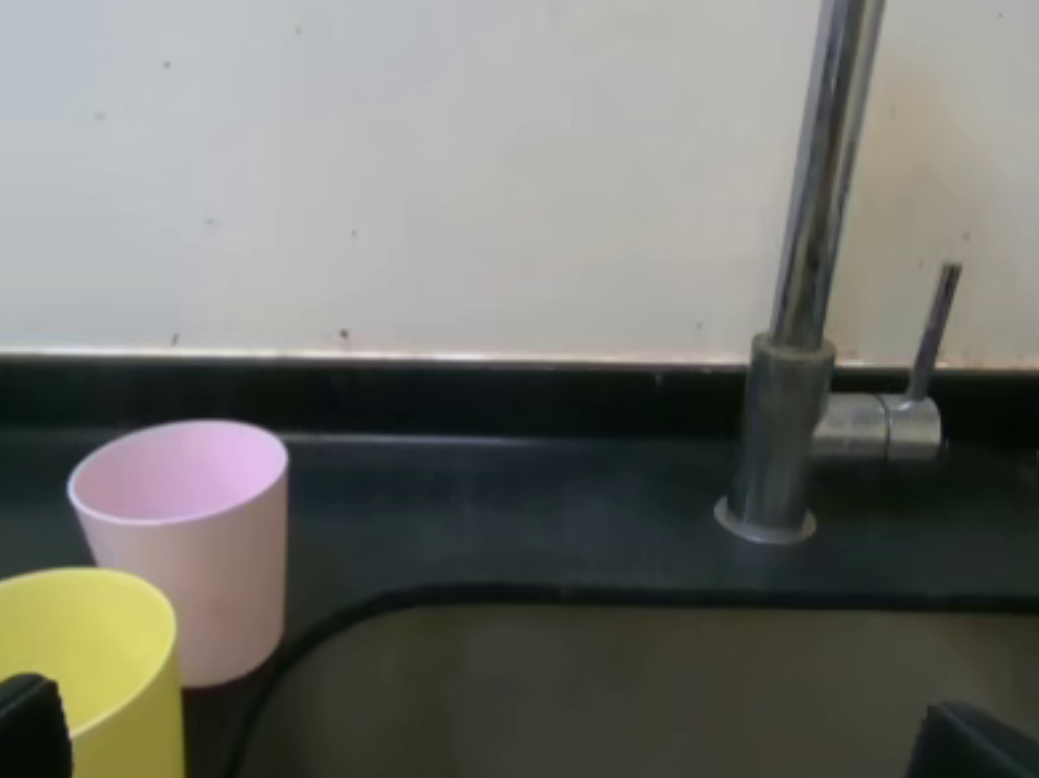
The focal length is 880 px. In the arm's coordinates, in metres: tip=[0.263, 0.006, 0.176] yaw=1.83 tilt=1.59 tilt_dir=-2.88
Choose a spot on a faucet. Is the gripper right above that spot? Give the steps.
Faucet: pixel (805, 424)
Where the gripper would land: below the image
Offset right in the image ≈ 0.136 m
Offset up in the image ≈ 0.295 m
Image right, in the arm's axes = (cos(yaw), sin(yaw)) = (cos(1.83), sin(1.83)) = (-0.256, 0.967)
Image up, in the arm's axes = (-sin(yaw), cos(yaw)) = (-0.967, -0.256)
Move = offset right × image right + offset up × image up = 0.136 × (-0.256, 0.967) + 0.295 × (-0.967, -0.256) = (-0.320, 0.056) m
Goal = tip + move = (0.263, 0.006) + (-0.320, 0.056) = (-0.057, 0.062) m
Distance to move = √((-0.320)² + 0.056²) = 0.325 m
Lined up (within 0.02 m)? 0.325 ≥ 0.02, so no
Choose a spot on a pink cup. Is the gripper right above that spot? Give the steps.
Pink cup: pixel (177, 494)
Where the gripper would land: below the image
Offset right in the image ≈ -0.136 m
Offset up in the image ≈ 0.227 m
Image right, in the arm's axes = (cos(yaw), sin(yaw)) = (cos(1.83), sin(1.83)) = (-0.256, 0.967)
Image up, in the arm's axes = (-sin(yaw), cos(yaw)) = (-0.967, -0.256)
Move = offset right × image right + offset up × image up = -0.136 × (-0.256, 0.967) + 0.227 × (-0.967, -0.256) = (-0.185, -0.190) m
Goal = tip + move = (0.263, 0.006) + (-0.185, -0.190) = (0.078, -0.184) m
Distance to move = √((-0.185)² + (-0.190)²) = 0.265 m
Lined up (within 0.02 m)? 0.265 ≥ 0.02, so no
